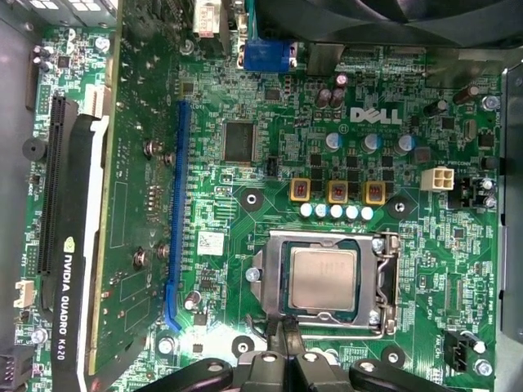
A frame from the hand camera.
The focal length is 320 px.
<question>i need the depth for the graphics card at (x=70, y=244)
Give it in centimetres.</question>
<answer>I'd say 9.6 cm.</answer>
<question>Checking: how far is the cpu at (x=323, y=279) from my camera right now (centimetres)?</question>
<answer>It's about 15.8 cm away.</answer>
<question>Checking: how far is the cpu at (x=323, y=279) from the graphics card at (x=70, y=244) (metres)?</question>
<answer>I'd say 0.110 m.</answer>
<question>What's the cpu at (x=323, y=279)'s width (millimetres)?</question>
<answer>32 mm</answer>
